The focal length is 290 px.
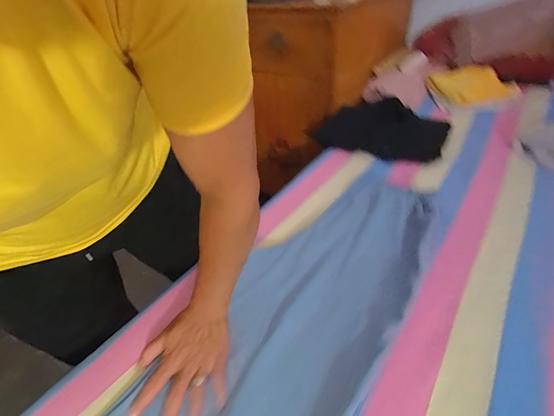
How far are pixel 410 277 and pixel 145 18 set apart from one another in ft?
1.529

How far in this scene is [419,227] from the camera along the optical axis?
0.502 meters

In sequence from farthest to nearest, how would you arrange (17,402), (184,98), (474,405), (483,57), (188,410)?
(483,57)
(17,402)
(474,405)
(188,410)
(184,98)

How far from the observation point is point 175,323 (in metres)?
0.393

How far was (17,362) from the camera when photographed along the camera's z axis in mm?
931

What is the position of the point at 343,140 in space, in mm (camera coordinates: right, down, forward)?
(245, -246, 1062)

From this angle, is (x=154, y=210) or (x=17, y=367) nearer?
(x=154, y=210)

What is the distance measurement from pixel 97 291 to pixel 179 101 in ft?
1.504

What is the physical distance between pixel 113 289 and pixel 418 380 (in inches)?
20.28

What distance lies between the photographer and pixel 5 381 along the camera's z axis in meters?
0.889

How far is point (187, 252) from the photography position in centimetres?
51.8

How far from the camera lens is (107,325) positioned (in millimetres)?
507

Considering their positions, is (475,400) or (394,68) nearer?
(475,400)

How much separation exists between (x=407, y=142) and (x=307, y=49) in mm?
414

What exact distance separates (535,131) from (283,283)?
0.728 meters

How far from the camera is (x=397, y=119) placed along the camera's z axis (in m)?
0.877

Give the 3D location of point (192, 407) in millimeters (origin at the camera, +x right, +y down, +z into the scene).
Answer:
(-100, 236, 343)

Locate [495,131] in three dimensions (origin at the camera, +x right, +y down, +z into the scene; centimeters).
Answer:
(58.6, -20.5, 77.9)

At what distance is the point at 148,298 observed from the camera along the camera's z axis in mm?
542

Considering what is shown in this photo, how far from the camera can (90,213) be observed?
0.325m

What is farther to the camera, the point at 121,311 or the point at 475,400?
the point at 121,311

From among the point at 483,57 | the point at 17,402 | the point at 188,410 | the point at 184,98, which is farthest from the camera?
the point at 483,57

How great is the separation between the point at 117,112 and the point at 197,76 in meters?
0.063
